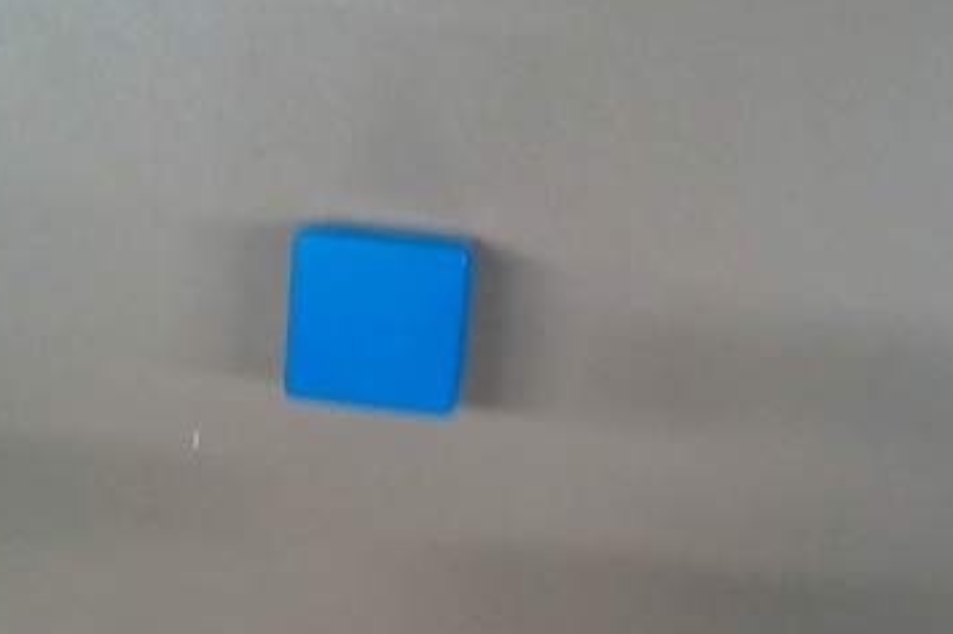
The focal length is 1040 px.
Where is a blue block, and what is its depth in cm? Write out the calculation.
Pixel: (377, 294)
Opposite edges: (290, 309), (466, 327)
Span in pixels = √((466 − 290)² + (327 − 309)²) = 177 px
Actual span ≈ 5.0 cm
Depth = focal length × actual span / span in pixels = 1040 × 5.0 / 177 = 29.4 cm
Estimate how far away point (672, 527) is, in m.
0.362
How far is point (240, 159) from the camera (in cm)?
33.4
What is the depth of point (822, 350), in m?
0.346
